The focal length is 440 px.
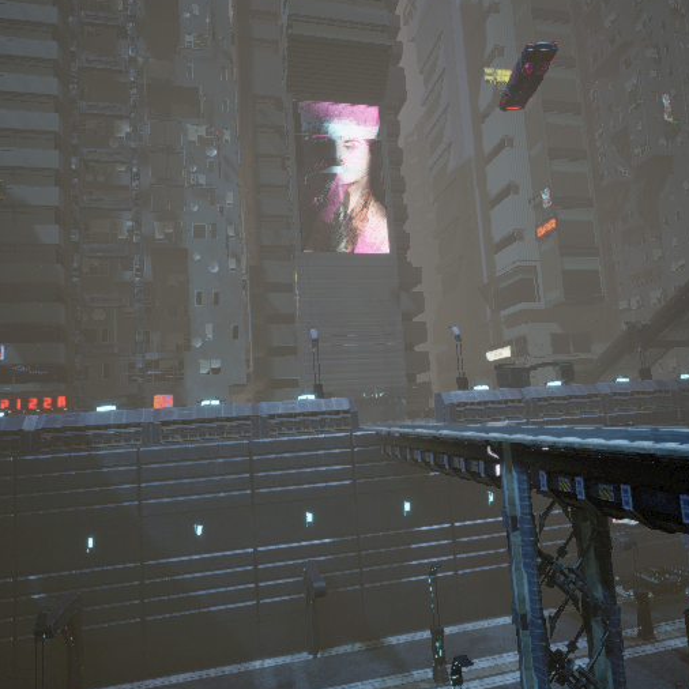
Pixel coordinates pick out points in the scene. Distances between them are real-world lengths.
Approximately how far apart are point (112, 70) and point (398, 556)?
143ft

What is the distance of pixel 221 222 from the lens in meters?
39.0

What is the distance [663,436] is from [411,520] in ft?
58.6

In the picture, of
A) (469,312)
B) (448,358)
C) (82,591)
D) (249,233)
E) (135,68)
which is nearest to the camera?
(82,591)

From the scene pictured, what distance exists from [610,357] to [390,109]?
1292 inches

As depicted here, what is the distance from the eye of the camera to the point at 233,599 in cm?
2262

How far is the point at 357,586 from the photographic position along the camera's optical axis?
24.4 meters

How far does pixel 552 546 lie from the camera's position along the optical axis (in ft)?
91.0

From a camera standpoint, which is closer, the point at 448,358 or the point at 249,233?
the point at 249,233

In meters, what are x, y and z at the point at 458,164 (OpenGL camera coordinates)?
(16.67, 26.51, -67.74)

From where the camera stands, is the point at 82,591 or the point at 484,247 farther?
the point at 484,247

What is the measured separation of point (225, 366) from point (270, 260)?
1103cm

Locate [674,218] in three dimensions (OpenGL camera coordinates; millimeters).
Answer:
(40816, 15355, -57368)

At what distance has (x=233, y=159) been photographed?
40240mm

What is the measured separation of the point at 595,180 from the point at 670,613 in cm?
5783

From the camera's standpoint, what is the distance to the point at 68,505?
21506 millimetres

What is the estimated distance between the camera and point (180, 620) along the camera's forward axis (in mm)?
21802

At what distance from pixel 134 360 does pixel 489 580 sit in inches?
1220

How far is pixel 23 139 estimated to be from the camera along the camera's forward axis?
110 feet

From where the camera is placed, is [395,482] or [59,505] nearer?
[59,505]

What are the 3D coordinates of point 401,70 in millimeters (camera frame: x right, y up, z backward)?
(5721, 28426, -48020)

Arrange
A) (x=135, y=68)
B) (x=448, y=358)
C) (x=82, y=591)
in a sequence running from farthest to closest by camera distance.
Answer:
1. (x=448, y=358)
2. (x=135, y=68)
3. (x=82, y=591)

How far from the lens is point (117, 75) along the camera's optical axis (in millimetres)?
38960
